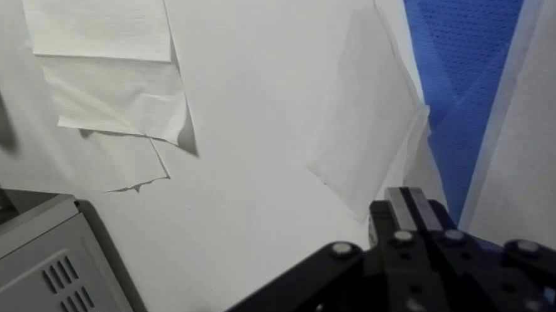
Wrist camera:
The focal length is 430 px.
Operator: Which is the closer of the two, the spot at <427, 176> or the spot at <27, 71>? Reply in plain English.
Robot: Weighing the spot at <427, 176> against the spot at <27, 71> for camera distance, the nearer is the spot at <427, 176>.
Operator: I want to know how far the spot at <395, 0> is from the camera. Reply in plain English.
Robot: In this image, the depth of the spot at <395, 0> is roughly 0.268m.
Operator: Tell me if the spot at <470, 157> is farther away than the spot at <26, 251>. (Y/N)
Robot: N
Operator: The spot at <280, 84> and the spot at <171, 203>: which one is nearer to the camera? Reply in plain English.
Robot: For the spot at <280, 84> versus the spot at <171, 203>, closer to the camera is the spot at <280, 84>.
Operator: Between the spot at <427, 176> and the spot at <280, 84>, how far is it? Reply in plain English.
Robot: The actual distance between the spot at <280, 84> and the spot at <427, 176> is close to 0.136m.
